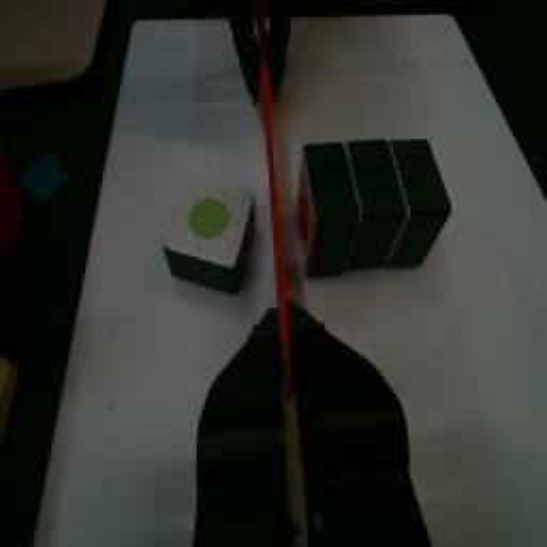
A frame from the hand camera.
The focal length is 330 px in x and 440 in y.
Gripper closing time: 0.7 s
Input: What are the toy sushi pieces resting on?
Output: They are resting on a white tabletop.
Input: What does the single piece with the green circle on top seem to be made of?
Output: It looks like a painted wooden toy block.
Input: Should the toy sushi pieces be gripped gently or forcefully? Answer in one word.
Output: Gently
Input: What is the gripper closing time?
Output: 0.7 s
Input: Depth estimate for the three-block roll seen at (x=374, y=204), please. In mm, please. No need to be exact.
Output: roughly 149 millimetres
